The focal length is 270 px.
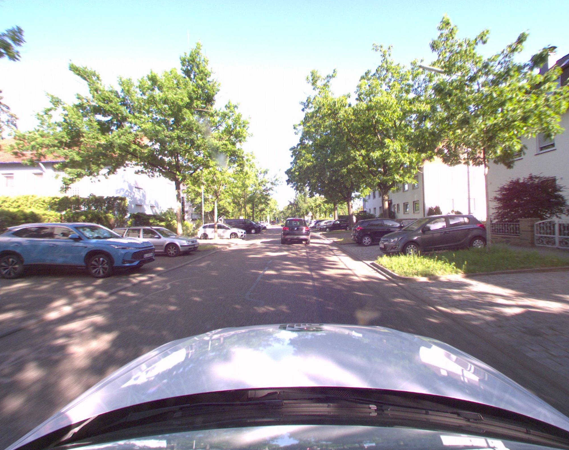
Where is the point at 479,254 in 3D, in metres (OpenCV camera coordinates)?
(5.70, 0.85, 7.79)

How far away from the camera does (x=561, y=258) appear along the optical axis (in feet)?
22.5

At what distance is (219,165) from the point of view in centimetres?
2280

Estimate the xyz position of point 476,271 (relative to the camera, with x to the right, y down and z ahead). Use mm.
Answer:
(4767, 1141, 6632)

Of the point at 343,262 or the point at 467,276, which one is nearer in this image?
the point at 467,276

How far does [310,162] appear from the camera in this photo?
70.8 ft

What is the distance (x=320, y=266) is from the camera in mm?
8947

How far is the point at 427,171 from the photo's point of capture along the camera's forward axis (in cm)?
2870

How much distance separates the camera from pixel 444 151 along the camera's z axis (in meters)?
9.38

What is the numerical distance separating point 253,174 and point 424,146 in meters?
33.0

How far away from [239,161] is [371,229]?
9569mm

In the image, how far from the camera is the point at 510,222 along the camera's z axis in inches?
480

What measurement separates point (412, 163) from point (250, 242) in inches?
472

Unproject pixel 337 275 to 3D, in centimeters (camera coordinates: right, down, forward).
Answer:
(142, 135, 735)

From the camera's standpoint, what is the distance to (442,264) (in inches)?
283

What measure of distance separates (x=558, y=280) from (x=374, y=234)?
371 inches

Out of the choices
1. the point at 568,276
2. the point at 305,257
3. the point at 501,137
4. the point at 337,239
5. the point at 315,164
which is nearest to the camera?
the point at 568,276

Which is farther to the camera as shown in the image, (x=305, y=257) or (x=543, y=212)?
(x=543, y=212)

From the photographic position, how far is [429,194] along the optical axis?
28703 mm

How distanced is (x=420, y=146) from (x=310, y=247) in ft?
26.7

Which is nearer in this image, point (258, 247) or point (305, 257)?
point (305, 257)

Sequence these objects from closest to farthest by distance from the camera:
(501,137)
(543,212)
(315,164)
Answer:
(501,137), (543,212), (315,164)

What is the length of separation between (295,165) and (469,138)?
2786 centimetres
